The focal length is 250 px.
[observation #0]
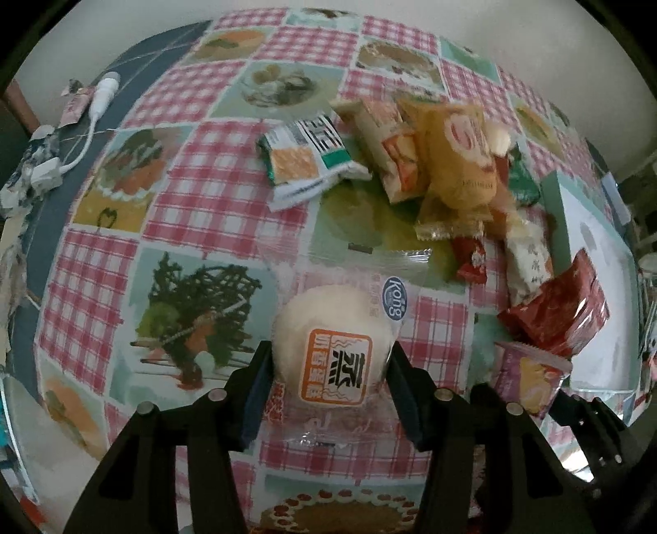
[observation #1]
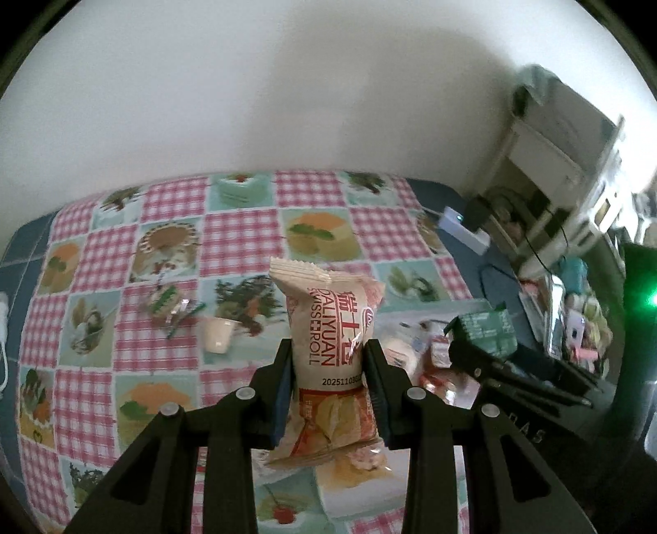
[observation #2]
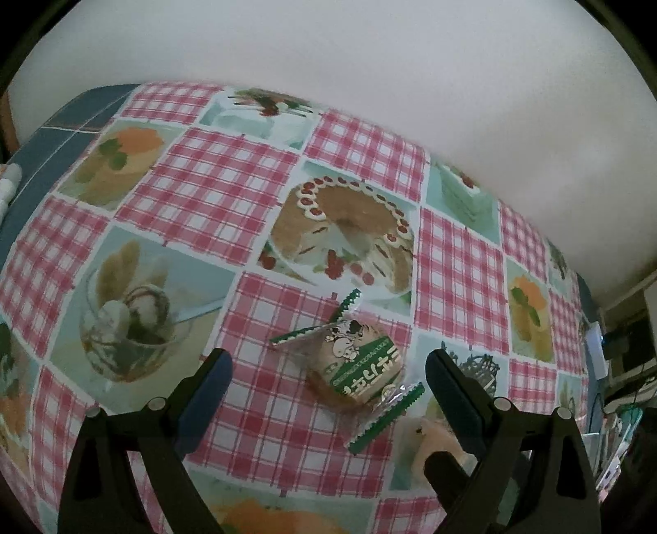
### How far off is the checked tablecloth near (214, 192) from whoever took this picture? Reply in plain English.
The camera is separated from the checked tablecloth near (214, 192) by 17.5 cm.

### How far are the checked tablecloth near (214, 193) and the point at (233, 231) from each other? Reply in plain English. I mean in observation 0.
The actual distance between the checked tablecloth near (214, 193) and the point at (233, 231) is close to 3.8 cm.

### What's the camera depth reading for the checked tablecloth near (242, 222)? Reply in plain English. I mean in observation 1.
The camera is separated from the checked tablecloth near (242, 222) by 37.5 cm.

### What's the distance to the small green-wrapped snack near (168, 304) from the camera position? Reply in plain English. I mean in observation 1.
From the lens, the small green-wrapped snack near (168, 304) is about 25.9 cm away.

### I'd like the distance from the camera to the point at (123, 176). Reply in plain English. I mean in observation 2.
The estimated depth of the point at (123, 176) from the camera is 15.6 cm.

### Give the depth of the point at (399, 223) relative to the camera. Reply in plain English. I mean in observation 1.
From the lens, the point at (399, 223) is about 44.7 cm away.

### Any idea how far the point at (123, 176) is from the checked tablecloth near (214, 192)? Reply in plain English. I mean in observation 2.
The distance of the point at (123, 176) from the checked tablecloth near (214, 192) is about 10.0 cm.

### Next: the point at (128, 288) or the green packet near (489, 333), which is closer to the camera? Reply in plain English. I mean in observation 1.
Between the point at (128, 288) and the green packet near (489, 333), the one more in the foreground is the green packet near (489, 333).

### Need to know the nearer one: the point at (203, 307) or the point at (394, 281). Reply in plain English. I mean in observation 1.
Of the point at (203, 307) and the point at (394, 281), the shallower in depth is the point at (203, 307).

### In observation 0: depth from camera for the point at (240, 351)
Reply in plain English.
The point at (240, 351) lies at roughly 14.2 cm from the camera.

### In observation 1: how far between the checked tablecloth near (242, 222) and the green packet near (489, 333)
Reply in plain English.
Taking depth into account, the checked tablecloth near (242, 222) and the green packet near (489, 333) are 35.9 cm apart.

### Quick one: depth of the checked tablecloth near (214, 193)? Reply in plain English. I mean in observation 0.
The checked tablecloth near (214, 193) sits 16.3 cm from the camera.

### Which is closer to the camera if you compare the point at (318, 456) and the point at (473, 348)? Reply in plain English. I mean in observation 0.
Comparing the point at (318, 456) with the point at (473, 348), the nearer to the camera is the point at (318, 456).

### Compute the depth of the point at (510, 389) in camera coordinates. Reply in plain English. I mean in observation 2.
The depth at the point at (510, 389) is 17.7 cm.

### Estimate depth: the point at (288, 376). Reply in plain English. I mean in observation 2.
The camera sees the point at (288, 376) at a depth of 13.7 cm.

